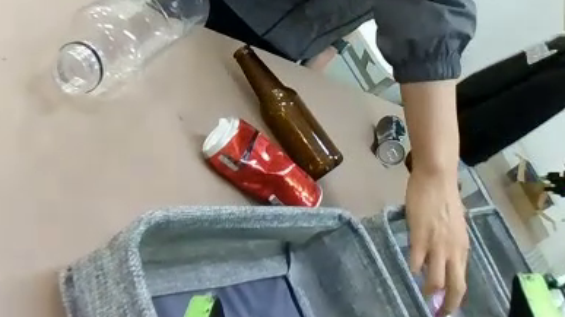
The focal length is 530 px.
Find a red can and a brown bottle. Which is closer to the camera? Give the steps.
Red can: pixel (240, 152), depth ≈ 49.8 cm
Brown bottle: pixel (304, 139), depth ≈ 62.2 cm
Depths: 49.8 < 62.2
Closer to the camera: red can
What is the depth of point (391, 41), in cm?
52.6
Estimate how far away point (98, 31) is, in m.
0.39
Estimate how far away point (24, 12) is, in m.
0.41
